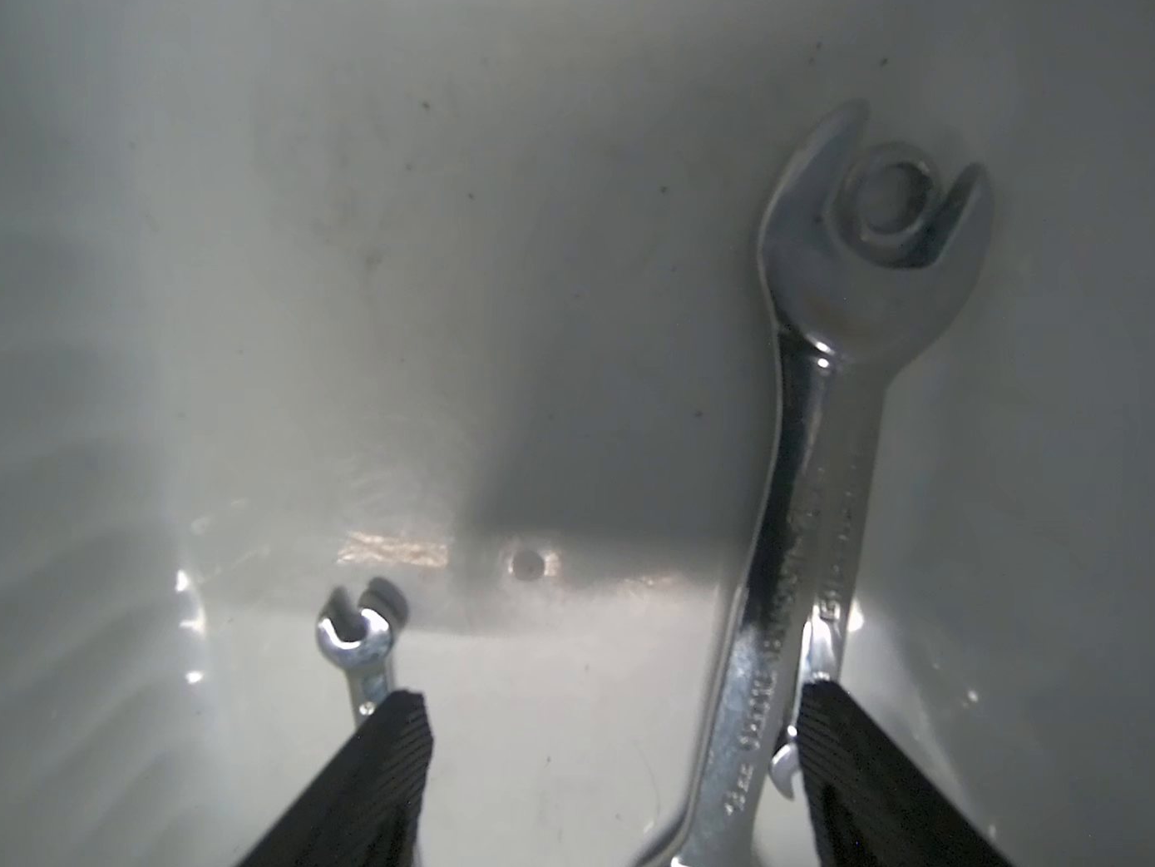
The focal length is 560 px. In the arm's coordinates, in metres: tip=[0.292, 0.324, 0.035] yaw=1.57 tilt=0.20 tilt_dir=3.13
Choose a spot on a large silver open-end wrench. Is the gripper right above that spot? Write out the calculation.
Large silver open-end wrench: pixel (870, 247)
Spot straight below the gripper: (596, 616)
Offset right in the image ≈ 0.046 m
Offset up in the image ≈ 0.070 m
Image right, in the arm's axes = (cos(yaw), sin(yaw)) = (cos(1.57), sin(1.57)) = (0.001, 1.000)
Image up, in the arm's axes = (-sin(yaw), cos(yaw)) = (-1.000, 0.001)
Move = offset right * image right + offset up * image up = 0.046 * (0.001, 1.000) + 0.070 * (-1.000, 0.001) = (-0.070, 0.046) m
Target = tip + move = (0.292, 0.324) + (-0.070, 0.046) = (0.222, 0.370) m
Distance to move = sqrt((-0.070)^2 + 0.046^2) = 0.084 m
Lined up (within 0.02 m)? 0.084 >= 0.02, so no
